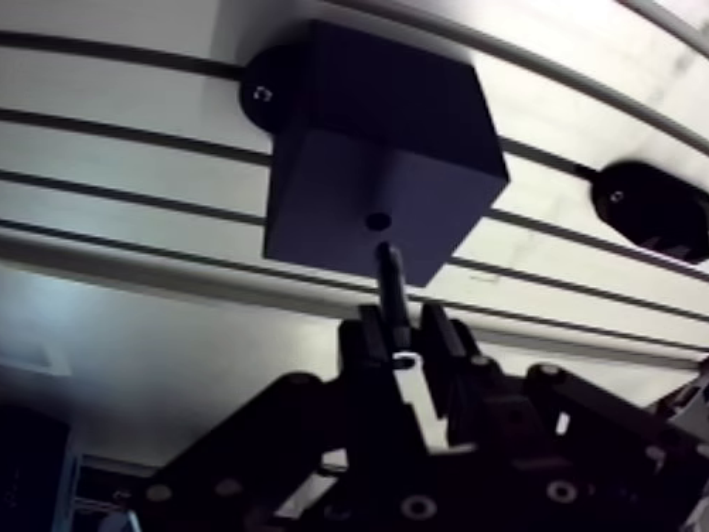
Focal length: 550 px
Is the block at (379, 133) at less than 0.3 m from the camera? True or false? true
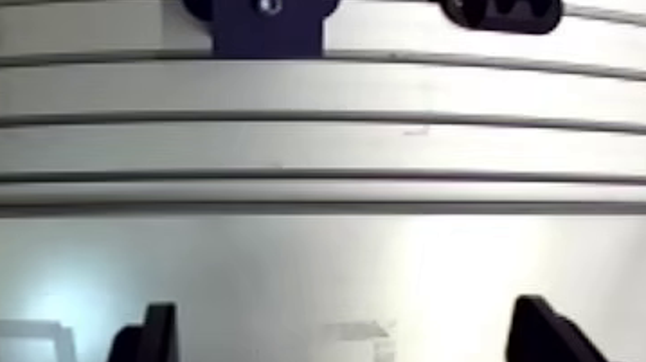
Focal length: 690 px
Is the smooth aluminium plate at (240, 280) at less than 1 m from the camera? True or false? true
